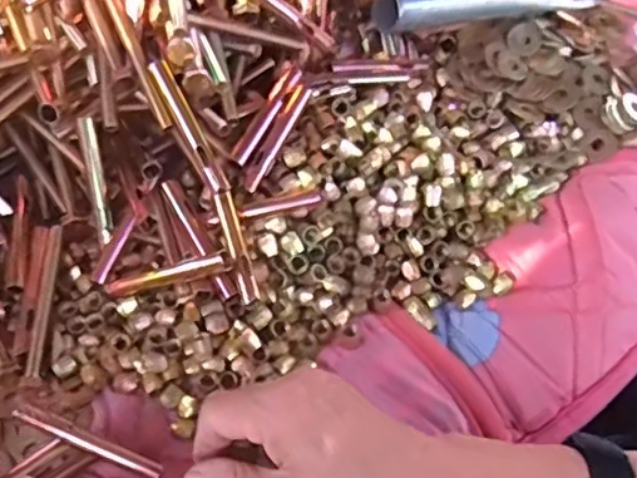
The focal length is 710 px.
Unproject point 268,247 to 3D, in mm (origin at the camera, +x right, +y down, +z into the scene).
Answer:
(-30, 7, 433)

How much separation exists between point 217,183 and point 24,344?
0.149 meters

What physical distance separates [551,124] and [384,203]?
15.2cm

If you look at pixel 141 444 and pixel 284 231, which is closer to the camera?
pixel 141 444

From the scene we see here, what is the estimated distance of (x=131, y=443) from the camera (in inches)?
15.60

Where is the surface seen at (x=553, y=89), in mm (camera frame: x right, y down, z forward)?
(171, -106, 531)

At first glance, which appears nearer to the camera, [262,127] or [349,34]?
[262,127]

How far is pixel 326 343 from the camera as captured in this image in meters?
0.425

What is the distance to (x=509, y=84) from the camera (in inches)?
20.93

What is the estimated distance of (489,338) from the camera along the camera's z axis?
0.443 metres

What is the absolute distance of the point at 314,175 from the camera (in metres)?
0.448

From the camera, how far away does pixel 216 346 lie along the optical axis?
16.40 inches

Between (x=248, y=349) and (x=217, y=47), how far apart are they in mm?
203

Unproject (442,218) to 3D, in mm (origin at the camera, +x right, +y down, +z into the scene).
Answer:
(81, -12, 468)

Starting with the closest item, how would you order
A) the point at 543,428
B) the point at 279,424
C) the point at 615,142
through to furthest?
the point at 279,424
the point at 543,428
the point at 615,142

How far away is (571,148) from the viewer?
51.8cm

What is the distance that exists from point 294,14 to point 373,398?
25.7 cm

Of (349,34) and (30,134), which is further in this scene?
(349,34)

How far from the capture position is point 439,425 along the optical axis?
40.4 cm

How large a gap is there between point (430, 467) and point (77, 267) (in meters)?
0.258

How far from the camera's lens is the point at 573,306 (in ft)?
1.490

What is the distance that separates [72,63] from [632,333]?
1.291ft

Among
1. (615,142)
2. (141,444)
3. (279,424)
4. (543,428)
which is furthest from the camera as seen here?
(615,142)
